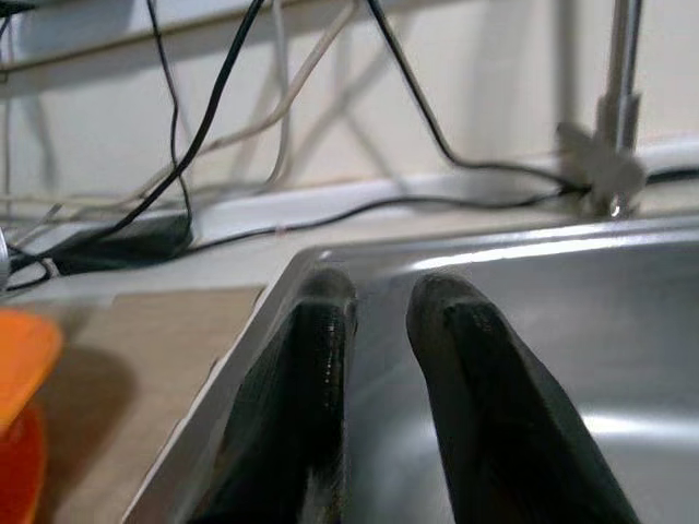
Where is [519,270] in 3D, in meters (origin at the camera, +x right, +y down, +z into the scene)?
(0.132, 0.011, 0.344)

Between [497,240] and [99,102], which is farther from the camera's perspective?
[99,102]

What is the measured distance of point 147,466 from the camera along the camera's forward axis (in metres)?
0.20

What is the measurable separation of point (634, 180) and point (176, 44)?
404 millimetres

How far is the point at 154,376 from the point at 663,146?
1.472ft

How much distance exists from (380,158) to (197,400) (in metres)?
0.29

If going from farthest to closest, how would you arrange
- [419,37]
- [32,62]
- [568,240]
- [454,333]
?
[32,62], [419,37], [568,240], [454,333]

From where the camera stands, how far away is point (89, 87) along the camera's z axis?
441mm

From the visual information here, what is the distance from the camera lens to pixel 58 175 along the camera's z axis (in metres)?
0.49

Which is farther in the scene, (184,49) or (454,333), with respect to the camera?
(184,49)

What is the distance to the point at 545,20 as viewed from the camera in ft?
1.19

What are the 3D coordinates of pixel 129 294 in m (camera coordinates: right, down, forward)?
(-0.199, 0.034, 0.389)

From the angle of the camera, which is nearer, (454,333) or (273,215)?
(454,333)

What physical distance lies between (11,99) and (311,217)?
34.4cm

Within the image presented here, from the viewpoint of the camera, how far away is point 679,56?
356 millimetres

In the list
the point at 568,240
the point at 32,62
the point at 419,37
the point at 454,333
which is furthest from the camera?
the point at 32,62

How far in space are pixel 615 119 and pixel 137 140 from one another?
44.4 cm

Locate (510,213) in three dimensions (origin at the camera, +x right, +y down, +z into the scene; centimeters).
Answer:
(14.4, -3.9, 39.7)

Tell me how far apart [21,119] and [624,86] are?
0.58 m

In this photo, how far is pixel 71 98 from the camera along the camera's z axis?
450mm

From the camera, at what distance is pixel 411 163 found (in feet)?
1.42

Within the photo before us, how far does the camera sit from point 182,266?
42.6cm

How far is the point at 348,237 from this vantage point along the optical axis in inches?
16.39
